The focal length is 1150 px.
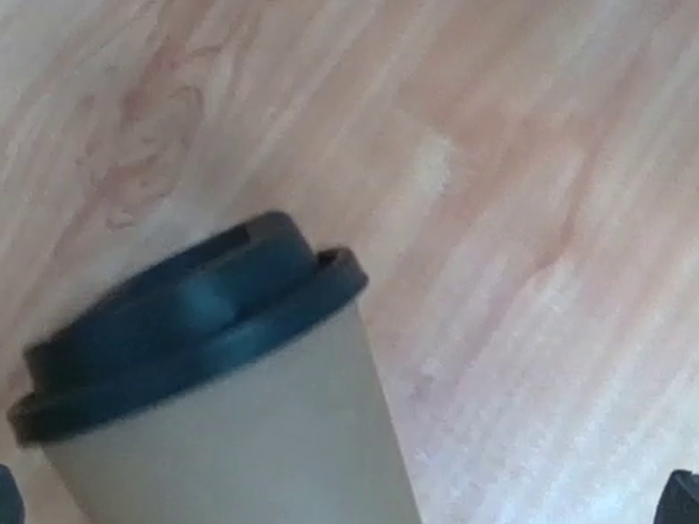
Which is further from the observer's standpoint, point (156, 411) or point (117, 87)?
point (117, 87)

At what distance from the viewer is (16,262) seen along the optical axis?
1.020 ft

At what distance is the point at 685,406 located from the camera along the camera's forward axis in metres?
0.349

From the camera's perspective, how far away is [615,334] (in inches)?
13.70

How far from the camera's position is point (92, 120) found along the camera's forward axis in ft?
1.061

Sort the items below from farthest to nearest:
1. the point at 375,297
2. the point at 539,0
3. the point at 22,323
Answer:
the point at 539,0 > the point at 375,297 > the point at 22,323

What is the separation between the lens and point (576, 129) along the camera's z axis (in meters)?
0.357

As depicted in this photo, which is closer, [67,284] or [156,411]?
[156,411]

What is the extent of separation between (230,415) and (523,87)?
0.168 meters

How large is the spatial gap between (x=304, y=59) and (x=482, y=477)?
133mm

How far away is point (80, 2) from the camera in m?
0.329

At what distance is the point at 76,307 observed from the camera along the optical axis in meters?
0.312

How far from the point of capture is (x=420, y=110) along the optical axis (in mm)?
346

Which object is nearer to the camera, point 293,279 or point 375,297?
point 293,279

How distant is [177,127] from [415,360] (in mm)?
95

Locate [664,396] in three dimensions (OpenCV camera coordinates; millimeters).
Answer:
(96, 41, 348)

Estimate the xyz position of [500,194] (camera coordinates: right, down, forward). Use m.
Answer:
(0.045, -0.020, 0.348)

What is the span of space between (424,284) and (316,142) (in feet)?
0.170

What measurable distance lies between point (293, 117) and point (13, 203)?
8.3 cm

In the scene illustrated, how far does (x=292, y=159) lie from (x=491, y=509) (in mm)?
116

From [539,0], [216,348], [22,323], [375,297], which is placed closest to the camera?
[216,348]

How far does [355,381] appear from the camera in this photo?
251 millimetres

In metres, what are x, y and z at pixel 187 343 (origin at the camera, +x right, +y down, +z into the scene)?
(-0.033, 0.017, 0.231)
